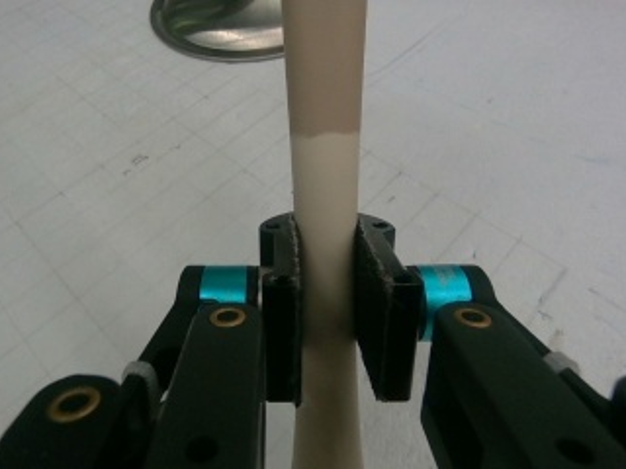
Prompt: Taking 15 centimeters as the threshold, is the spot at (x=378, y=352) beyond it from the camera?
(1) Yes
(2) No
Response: (2) No

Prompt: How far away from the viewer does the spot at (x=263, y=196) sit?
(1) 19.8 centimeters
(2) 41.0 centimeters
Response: (1) 19.8 centimeters

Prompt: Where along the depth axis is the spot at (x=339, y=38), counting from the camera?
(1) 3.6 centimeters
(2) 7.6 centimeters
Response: (2) 7.6 centimeters

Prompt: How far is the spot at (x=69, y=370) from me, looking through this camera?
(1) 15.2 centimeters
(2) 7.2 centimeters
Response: (1) 15.2 centimeters

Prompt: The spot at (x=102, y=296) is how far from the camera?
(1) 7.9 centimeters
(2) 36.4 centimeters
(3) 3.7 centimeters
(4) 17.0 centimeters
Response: (4) 17.0 centimeters

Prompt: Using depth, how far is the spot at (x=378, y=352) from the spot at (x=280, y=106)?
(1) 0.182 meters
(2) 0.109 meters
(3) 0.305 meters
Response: (1) 0.182 meters

